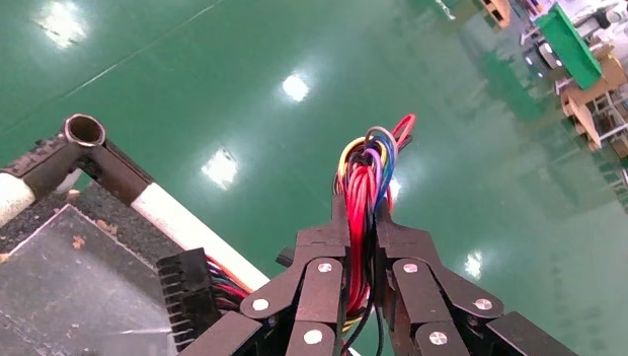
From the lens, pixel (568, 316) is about 2.97 m away.
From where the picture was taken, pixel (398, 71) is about 2.84 m away.
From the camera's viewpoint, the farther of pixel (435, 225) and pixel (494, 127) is pixel (494, 127).
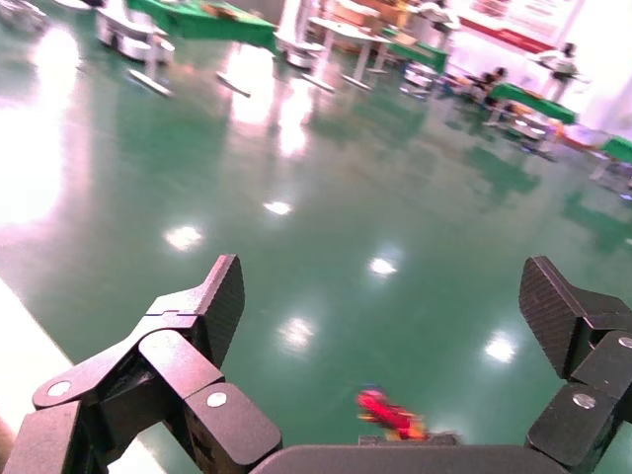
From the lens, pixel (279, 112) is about 3.65 m away.
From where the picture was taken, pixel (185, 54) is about 4.26 m away.
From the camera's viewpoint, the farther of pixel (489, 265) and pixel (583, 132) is pixel (583, 132).
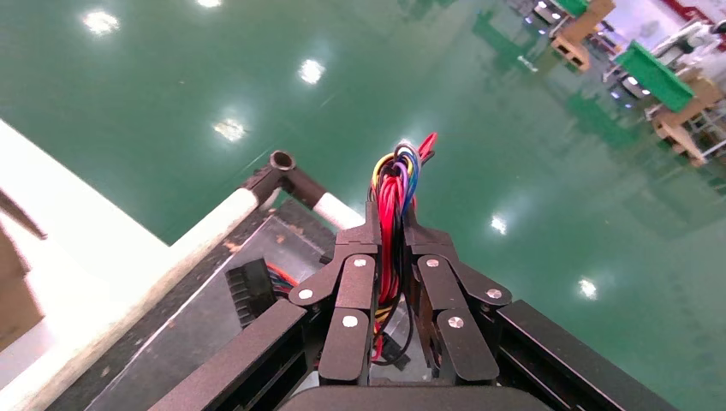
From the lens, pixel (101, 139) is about 1.33 m away.
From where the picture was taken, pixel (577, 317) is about 2.06 m away.
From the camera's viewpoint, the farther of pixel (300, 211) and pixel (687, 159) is pixel (687, 159).
